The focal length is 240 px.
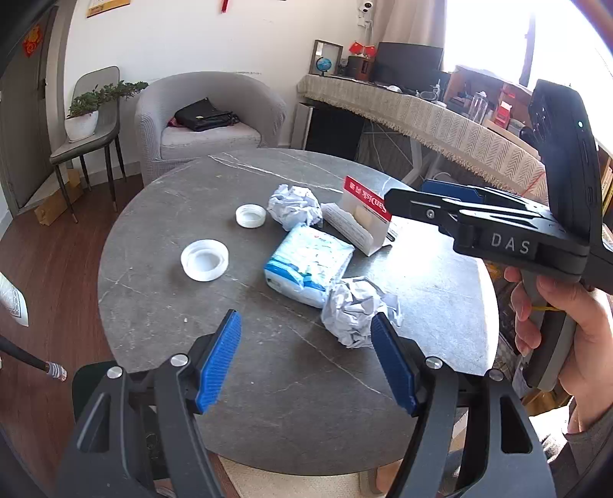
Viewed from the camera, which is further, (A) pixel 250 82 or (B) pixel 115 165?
(B) pixel 115 165

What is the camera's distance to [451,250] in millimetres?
274

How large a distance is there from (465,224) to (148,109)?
107.1 centimetres

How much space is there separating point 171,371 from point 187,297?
0.354ft

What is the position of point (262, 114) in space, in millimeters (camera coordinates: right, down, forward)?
(-202, -674, 987)

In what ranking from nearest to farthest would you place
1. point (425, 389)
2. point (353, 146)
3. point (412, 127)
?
point (425, 389) → point (412, 127) → point (353, 146)

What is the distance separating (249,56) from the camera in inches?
43.66

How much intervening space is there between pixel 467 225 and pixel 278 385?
0.137 meters

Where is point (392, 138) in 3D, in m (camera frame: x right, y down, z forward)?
(0.603, -0.786, 1.387)

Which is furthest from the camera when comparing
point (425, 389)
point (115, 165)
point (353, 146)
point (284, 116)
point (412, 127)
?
point (353, 146)

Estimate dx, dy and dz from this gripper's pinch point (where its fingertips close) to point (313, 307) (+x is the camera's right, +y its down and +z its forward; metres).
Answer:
(0.007, 0.007, 0.047)

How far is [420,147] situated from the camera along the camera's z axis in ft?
3.348

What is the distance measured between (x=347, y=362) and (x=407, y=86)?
1.577m

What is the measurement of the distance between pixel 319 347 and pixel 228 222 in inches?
6.13

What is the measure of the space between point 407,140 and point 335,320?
1.523 meters

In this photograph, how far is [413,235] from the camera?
0.282 m

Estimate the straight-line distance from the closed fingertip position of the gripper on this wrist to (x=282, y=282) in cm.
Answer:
4.8

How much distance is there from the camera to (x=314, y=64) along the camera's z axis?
128.6cm

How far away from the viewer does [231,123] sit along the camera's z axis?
3.471 feet

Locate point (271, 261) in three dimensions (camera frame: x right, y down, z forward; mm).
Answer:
(-25, 6, 178)

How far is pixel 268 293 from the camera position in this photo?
180 mm

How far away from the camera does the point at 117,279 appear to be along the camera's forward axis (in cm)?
15.6

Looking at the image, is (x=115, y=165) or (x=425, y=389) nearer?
(x=425, y=389)

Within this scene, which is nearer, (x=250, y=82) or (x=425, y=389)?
(x=425, y=389)

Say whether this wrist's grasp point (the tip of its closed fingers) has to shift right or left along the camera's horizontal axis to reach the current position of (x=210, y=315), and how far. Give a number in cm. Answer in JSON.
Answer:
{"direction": "left", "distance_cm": 6.7}

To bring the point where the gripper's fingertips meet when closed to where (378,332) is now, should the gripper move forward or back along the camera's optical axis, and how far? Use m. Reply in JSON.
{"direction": "back", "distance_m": 0.029}

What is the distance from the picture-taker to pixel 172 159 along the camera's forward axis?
84.3cm
